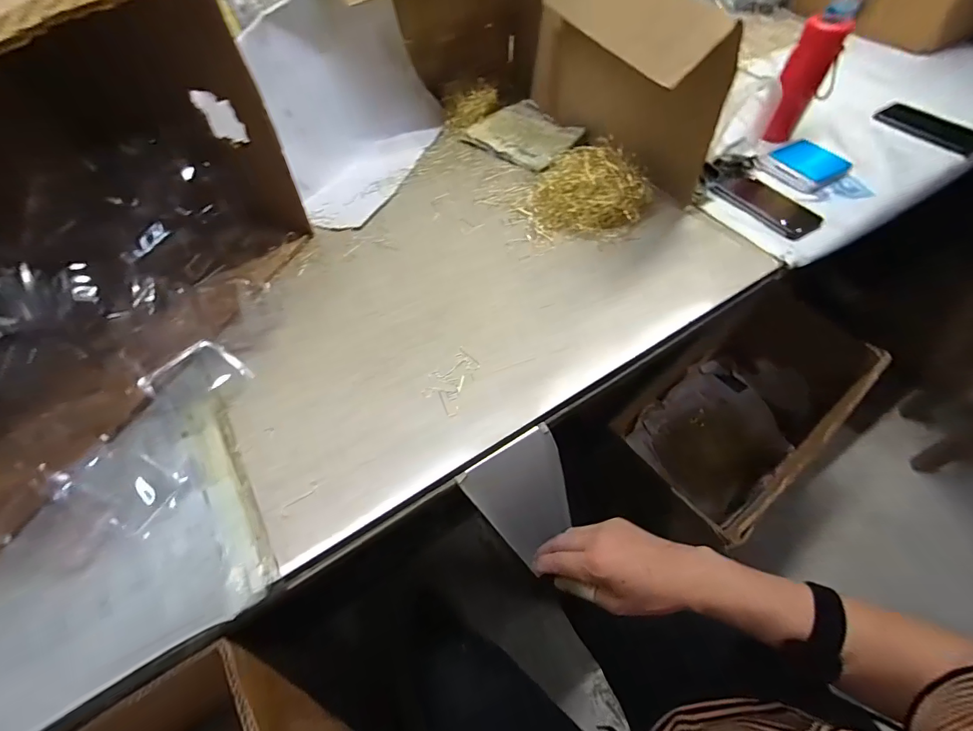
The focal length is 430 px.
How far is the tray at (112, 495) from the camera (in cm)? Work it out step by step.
Endpoints: (51, 501), (189, 480)
Actual span ≈ 13.8 cm
Apparent span = √((189 - 51)² + (501 - 480)²) = 140 px
Depth = focal length × actual span / apparent span = 430 × 13.8 / 140 = 42.4 cm
